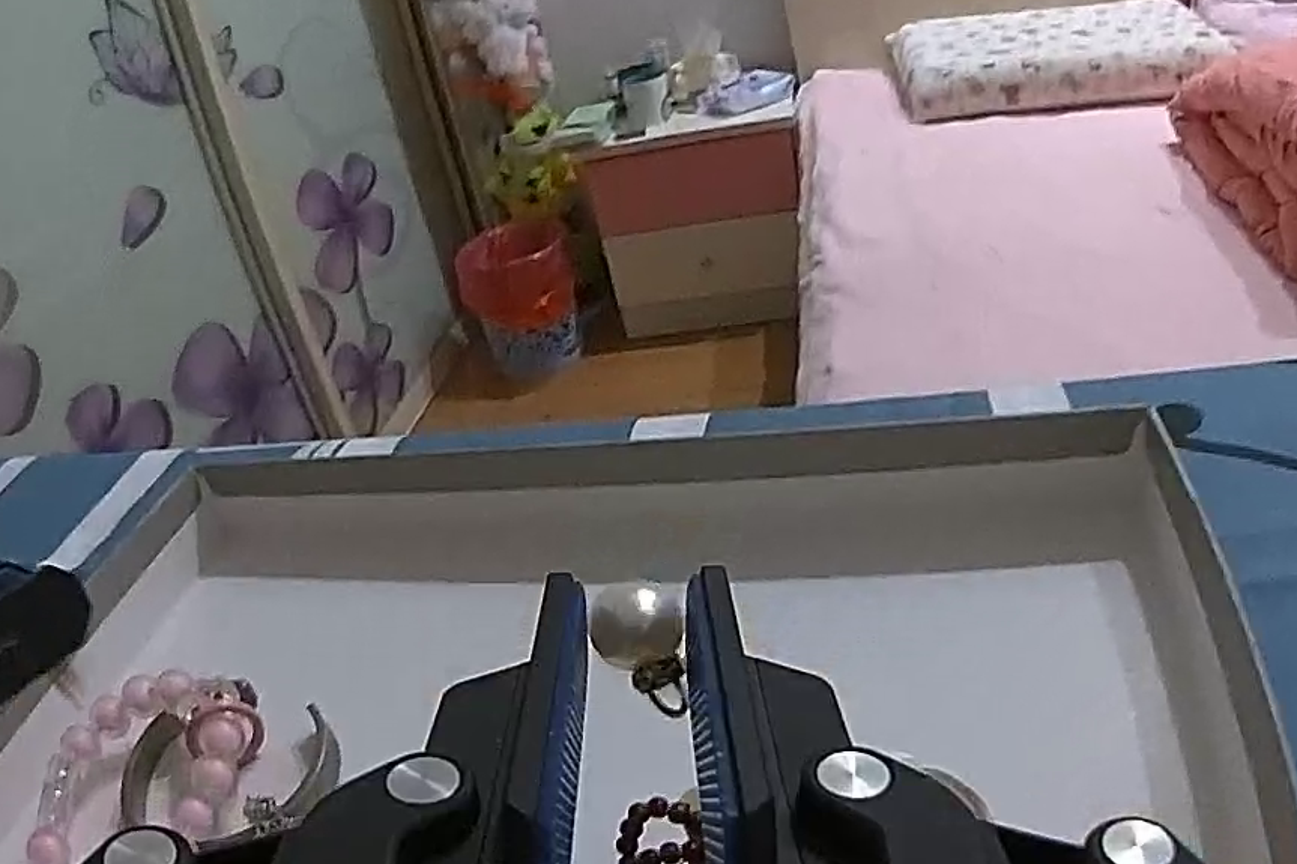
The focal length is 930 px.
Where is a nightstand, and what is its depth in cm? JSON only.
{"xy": [692, 202], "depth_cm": 184.9}
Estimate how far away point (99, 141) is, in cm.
116.5
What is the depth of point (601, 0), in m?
2.020
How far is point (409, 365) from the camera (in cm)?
196.8
